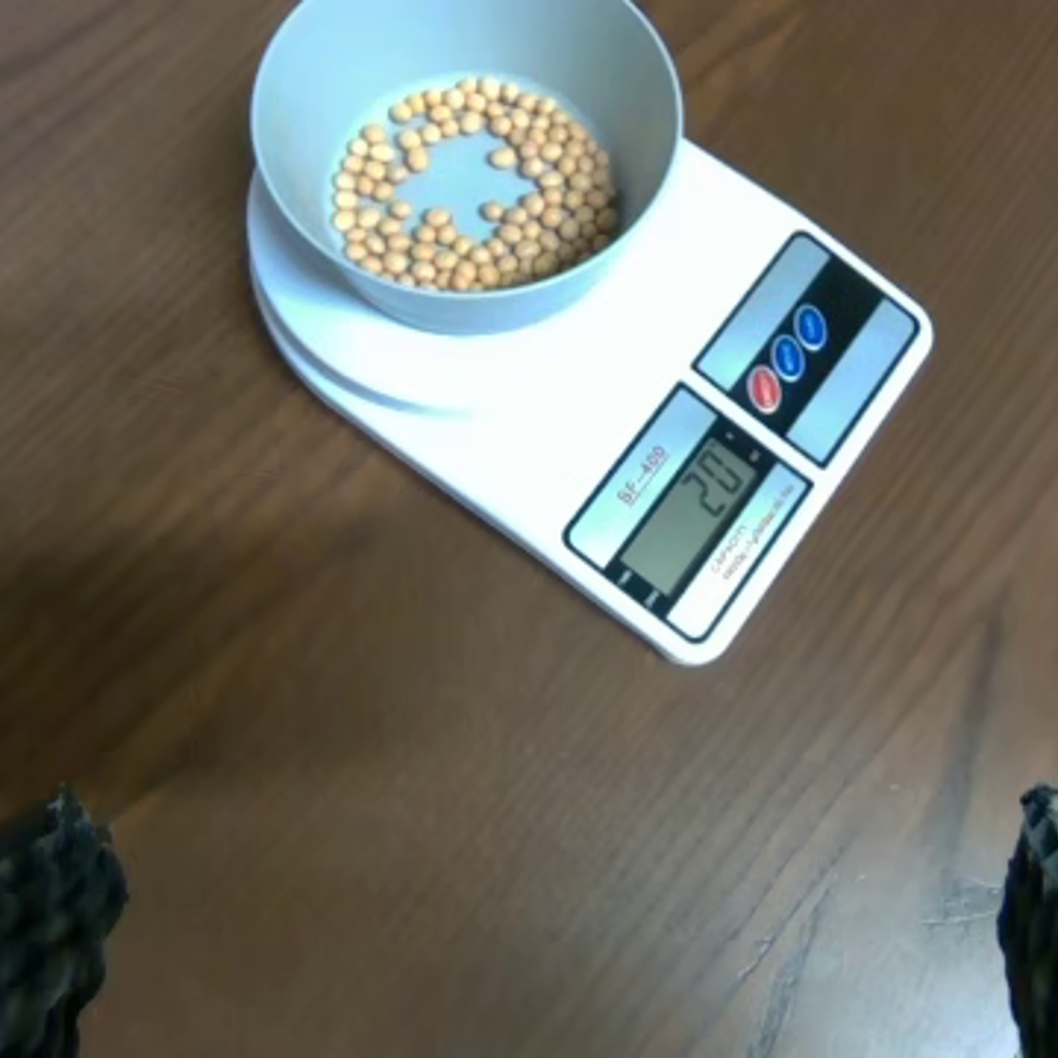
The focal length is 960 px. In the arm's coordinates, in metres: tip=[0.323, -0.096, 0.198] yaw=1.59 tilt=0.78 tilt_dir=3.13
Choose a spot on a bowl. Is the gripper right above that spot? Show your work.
Bowl: at (357, 48)
Spot straight below the gripper: (542, 851)
Gap right in the image ≈ -0.061 m
Gap up in the image ≈ 0.232 m
Image right, in the arm's axes = (cos(yaw), sin(yaw)) = (cos(1.59), sin(1.59)) = (-0.019, 1.000)
Image up, in the arm's axes = (-sin(yaw), cos(yaw)) = (-1.000, -0.019)
Move = gap right × image right + gap up × image up = -0.061 × (-0.019, 1.000) + 0.232 × (-1.000, -0.019) = (-0.231, -0.065) m
Goal = tip + move = (0.323, -0.096) + (-0.231, -0.065) = (0.092, -0.161) m
Distance to move = √((-0.231)² + (-0.065)²) = 0.240 m
Lined up (within 0.02 m)? 0.240 ≥ 0.02, so no
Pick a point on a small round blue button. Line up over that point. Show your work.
Small round blue button: at (812, 327)
Spot straight below the gripper: (542, 851)
Gap right in the image ≈ 0.089 m
Gap up in the image ≈ 0.169 m
Image right, in the arm's axes = (cos(yaw), sin(yaw)) = (cos(1.59), sin(1.59)) = (-0.019, 1.000)
Image up, in the arm's axes = (-sin(yaw), cos(yaw)) = (-1.000, -0.019)
Move = gap right × image right + gap up × image up = 0.089 × (-0.019, 1.000) + 0.169 × (-1.000, -0.019) = (-0.171, 0.086) m
Goal = tip + move = (0.323, -0.096) + (-0.171, 0.086) = (0.152, -0.010) m
Distance to move = √((-0.171)² + 0.086²) = 0.191 m
Lined up already (within 0.02 m)? 0.191 ≥ 0.02, so no
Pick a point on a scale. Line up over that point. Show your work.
Scale: at (642, 430)
Spot straight below the gripper: (542, 851)
Gap right in the image ≈ 0.030 m
Gap up in the image ≈ 0.129 m
Image right, in the arm's axes = (cos(yaw), sin(yaw)) = (cos(1.59), sin(1.59)) = (-0.019, 1.000)
Image up, in the arm's axes = (-sin(yaw), cos(yaw)) = (-1.000, -0.019)
Move = gap right × image right + gap up × image up = 0.030 × (-0.019, 1.000) + 0.129 × (-1.000, -0.019) = (-0.130, 0.028) m
Goal = tip + move = (0.323, -0.096) + (-0.130, 0.028) = (0.193, -0.068) m
Distance to move = √((-0.130)² + 0.028²) = 0.133 m
Lined up already (within 0.02 m)? 0.133 ≥ 0.02, so no
